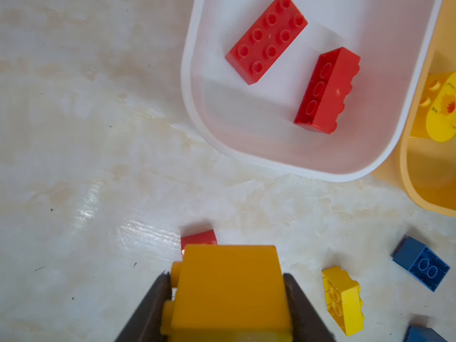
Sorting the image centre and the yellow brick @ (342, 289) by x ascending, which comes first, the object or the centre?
the centre
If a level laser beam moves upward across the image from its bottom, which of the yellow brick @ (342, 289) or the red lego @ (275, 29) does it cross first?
the yellow brick
